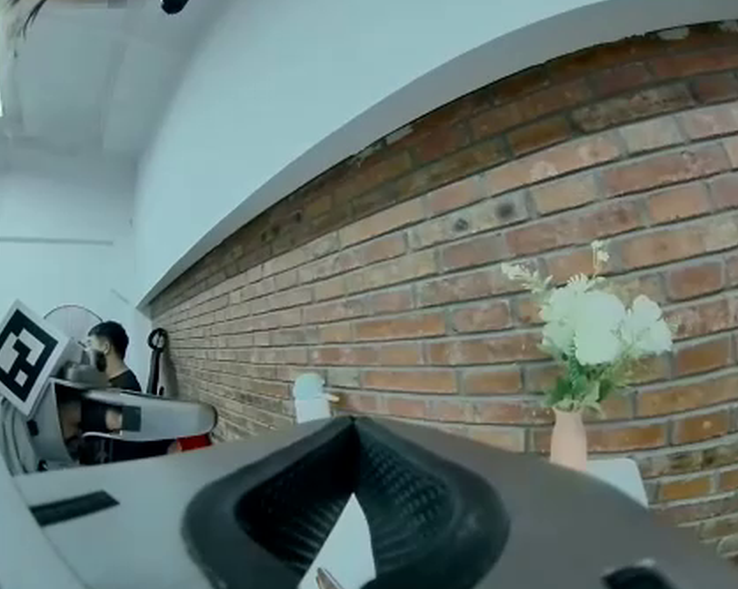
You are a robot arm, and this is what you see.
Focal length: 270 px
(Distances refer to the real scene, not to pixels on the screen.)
Going straight from point column 149, row 129 to point column 571, row 418 covers 2983 millimeters.
Straight-line distance, point column 417, row 246 to point column 147, row 321: 2695 millimeters.
Looking at point column 147, row 321 and point column 417, row 246, the camera sits closer to point column 417, row 246.
The z-distance from the camera to point column 149, row 129 is 1638 millimeters.
The z-distance from the camera to point column 424, row 401 is 532 millimeters.
The estimated depth of point column 571, row 418 from the camera is 315 millimeters.
